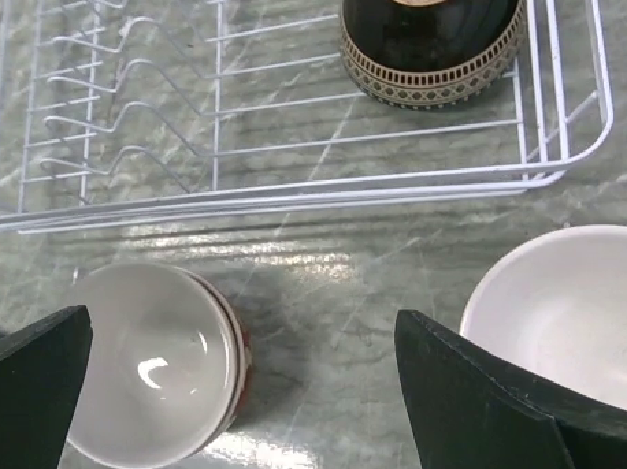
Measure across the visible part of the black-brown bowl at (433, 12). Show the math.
Real size ≈ 10.1 cm
Opposite edges: (341, 19), (525, 19)
Apparent size = 525 − 341 = 184 px
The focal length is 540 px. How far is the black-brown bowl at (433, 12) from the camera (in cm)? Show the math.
Depth = focal length × real size / apparent size = 540 × 10.1 / 184 = 29.6 cm
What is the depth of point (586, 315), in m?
0.269
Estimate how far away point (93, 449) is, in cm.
30.0
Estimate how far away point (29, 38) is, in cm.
48.9
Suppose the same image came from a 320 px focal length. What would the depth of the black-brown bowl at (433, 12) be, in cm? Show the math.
Depth = focal length × real size / apparent size = 320 × 10.1 / 184 = 17.6 cm
